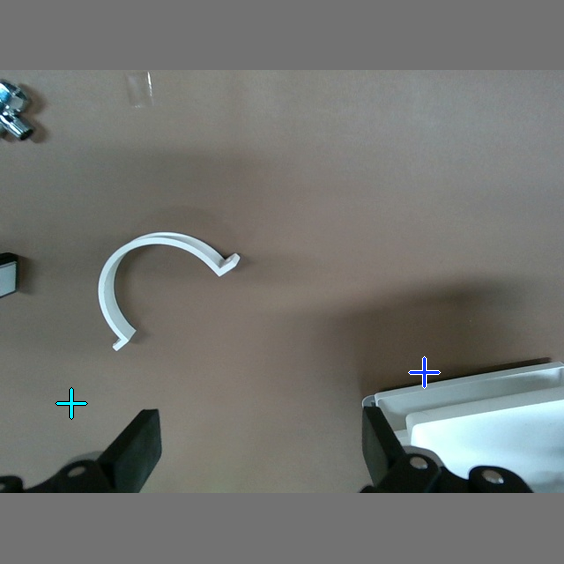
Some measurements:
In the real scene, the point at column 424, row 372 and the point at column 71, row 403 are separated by 50 centimeters, point to point.
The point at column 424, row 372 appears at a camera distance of 47 centimeters.
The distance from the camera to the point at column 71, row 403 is 49 centimeters.
